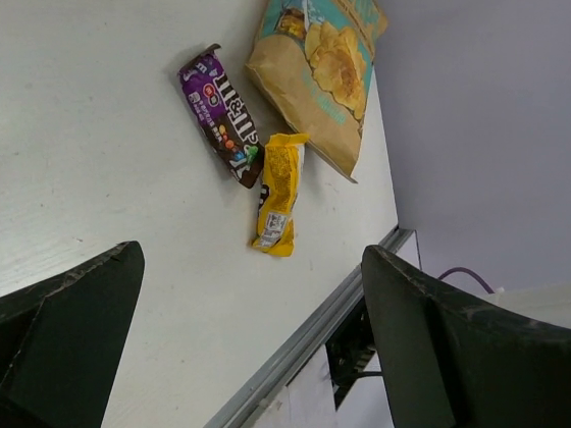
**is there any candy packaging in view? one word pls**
Yes

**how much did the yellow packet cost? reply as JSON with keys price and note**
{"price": null, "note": "can't tell the price from the photo"}

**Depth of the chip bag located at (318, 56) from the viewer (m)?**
0.414 m

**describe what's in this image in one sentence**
A wrist-camera view of a white tabletop with a purple M&M's packet, a small yellow packet and a teal and tan snack bag, with two dark gripper fingers at the bottom.

